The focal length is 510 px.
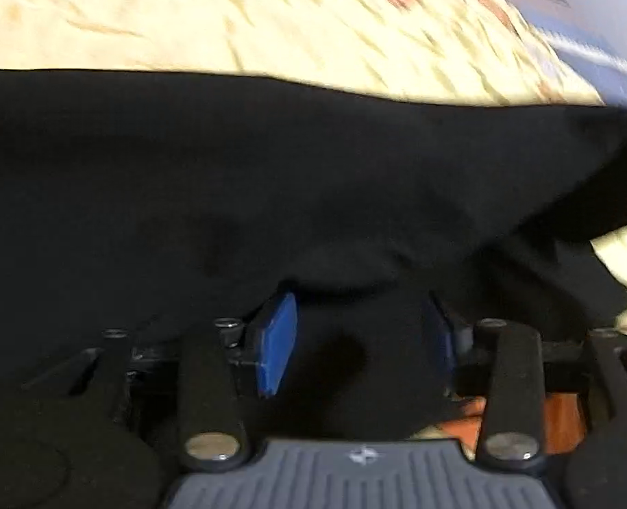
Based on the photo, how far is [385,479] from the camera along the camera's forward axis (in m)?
0.059

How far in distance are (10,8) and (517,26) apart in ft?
2.117

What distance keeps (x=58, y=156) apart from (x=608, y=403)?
17.4 cm

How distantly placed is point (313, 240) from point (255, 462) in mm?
135

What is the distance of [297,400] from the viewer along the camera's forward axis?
0.159 metres

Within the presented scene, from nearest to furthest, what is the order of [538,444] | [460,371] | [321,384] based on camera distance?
1. [538,444]
2. [460,371]
3. [321,384]

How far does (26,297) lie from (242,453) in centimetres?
11.9

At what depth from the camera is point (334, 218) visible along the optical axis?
0.644 ft

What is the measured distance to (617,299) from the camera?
0.905 feet

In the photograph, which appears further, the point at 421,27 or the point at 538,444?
the point at 421,27

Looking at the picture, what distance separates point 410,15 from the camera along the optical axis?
1.420 ft

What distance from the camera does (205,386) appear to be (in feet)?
0.262

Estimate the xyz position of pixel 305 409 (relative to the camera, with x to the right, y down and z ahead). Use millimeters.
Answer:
(-3, 50, 159)

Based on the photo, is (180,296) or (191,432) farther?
(180,296)

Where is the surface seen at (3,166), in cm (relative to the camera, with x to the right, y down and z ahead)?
(-10.8, -2.5, 15.2)

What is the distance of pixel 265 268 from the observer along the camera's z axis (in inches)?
7.35

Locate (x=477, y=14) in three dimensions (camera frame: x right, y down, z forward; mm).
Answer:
(202, -294, 559)

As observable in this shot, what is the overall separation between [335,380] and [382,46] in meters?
0.279

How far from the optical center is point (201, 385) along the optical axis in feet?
0.262

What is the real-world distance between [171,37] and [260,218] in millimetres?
130

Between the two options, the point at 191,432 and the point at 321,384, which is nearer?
the point at 191,432

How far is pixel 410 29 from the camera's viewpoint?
0.410m

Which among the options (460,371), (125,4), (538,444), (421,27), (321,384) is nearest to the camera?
(538,444)
